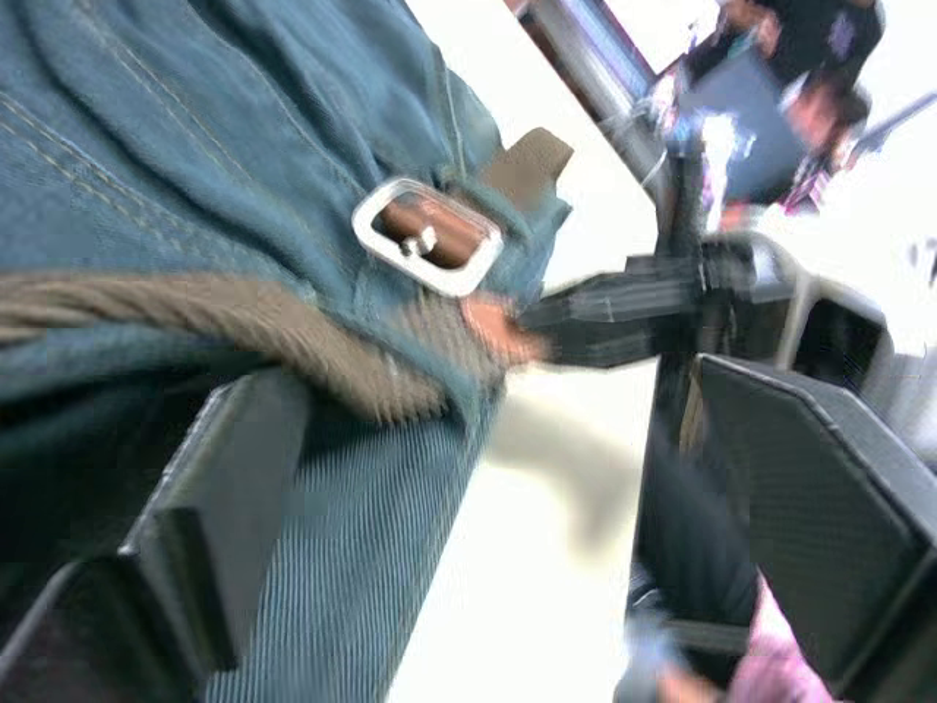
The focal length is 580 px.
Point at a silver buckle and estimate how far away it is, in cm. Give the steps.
Position in the image: (407, 257)
Opposite edges: (364, 197), (488, 270)
Size in the image = √((488 - 364)² + (270 - 197)²) = 144 px
Physical size ≈ 4.4 cm
Distance from the camera = focal length × physical size / size in the image = 580 × 4.4 / 144 = 17.7 cm
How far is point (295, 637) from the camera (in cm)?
9.4
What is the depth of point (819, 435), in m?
0.068
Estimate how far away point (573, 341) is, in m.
0.177
